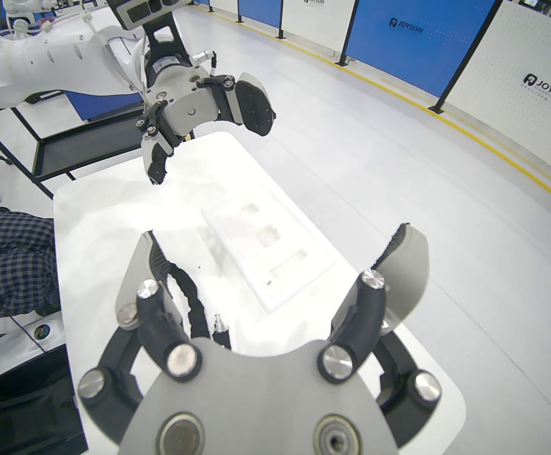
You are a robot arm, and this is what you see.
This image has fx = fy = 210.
[request] Is the white foam tray at (232, 241) or point (268, 55) the nearer one?
[reply] the white foam tray at (232, 241)
[request] What distance is there between point (472, 252) and the white foam tray at (232, 241)?
[reply] 60.8 inches
[request] Which sits in front relative to the camera, point (206, 240) or point (287, 419)?
[reply] point (287, 419)
[request] Can you tell if point (451, 257) is closer to the camera than point (338, 290)?
[reply] no
[request] Estimate the camera's range to point (264, 21).
[reply] 139.1 inches
